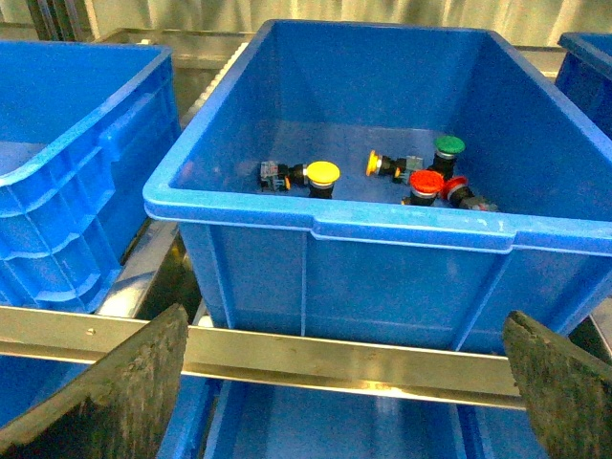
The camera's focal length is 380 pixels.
the red cap at pixel (427, 182) lateral offset - right by 5.8 in
fingertips to the blue bin at pixel (361, 267) - 6.9 in
distance from fingertips to the yellow button at pixel (323, 172) - 14.5 in
gripper advance to level with the red cap at pixel (427, 182) - 14.7 in
